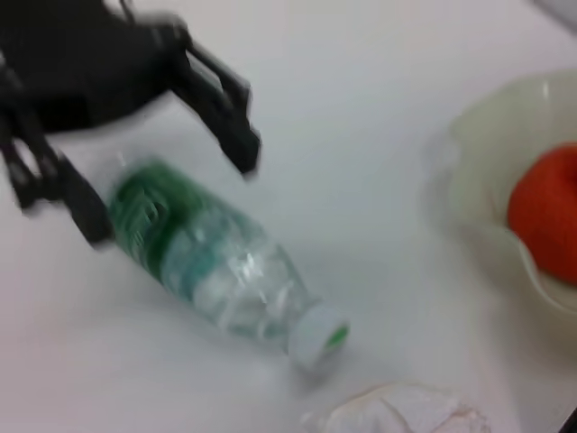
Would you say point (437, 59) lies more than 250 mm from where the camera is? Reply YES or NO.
YES
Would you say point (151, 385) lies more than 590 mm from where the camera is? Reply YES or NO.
NO
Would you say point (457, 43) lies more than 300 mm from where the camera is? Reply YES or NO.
YES
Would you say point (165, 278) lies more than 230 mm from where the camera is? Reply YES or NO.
YES
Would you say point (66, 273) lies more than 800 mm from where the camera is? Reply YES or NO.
NO
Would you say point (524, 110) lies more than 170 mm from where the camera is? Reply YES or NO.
YES
